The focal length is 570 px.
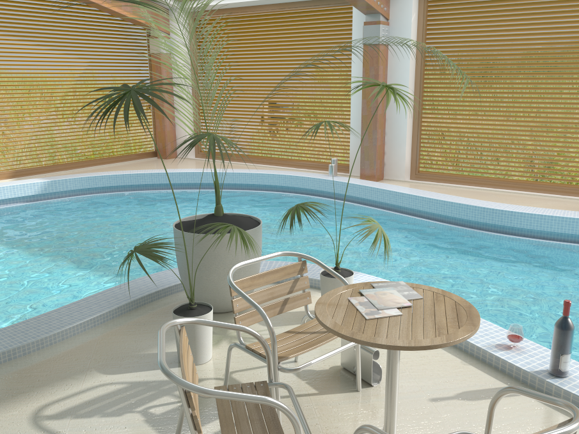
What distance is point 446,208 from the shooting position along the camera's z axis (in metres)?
7.64

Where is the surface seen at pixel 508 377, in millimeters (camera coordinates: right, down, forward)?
(1275, 933, 3269)

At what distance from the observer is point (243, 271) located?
4076mm

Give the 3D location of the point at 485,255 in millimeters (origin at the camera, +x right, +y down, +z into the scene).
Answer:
(2206, 433, 6369)

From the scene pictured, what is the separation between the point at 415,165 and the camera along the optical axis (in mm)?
9518

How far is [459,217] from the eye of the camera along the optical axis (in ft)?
24.7

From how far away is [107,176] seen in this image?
9.87 meters

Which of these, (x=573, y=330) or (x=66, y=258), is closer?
(x=573, y=330)

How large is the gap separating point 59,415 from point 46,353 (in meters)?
0.79

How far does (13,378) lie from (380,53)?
7319 mm

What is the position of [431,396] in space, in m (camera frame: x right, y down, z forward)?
(0.78, 0.98, 3.08)

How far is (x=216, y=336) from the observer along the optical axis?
3825 millimetres

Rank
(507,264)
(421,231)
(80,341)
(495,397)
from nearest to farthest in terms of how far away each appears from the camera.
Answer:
(495,397), (80,341), (507,264), (421,231)

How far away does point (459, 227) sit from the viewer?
24.8ft

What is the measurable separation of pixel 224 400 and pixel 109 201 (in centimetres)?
752

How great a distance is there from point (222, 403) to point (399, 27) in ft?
25.8

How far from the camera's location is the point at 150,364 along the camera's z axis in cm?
345

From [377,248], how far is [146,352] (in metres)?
3.63

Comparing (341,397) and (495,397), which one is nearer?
(495,397)

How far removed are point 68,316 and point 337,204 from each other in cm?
557

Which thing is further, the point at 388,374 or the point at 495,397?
the point at 388,374

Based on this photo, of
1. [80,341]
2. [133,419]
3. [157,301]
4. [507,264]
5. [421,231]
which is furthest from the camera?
[421,231]

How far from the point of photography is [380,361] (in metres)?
3.47
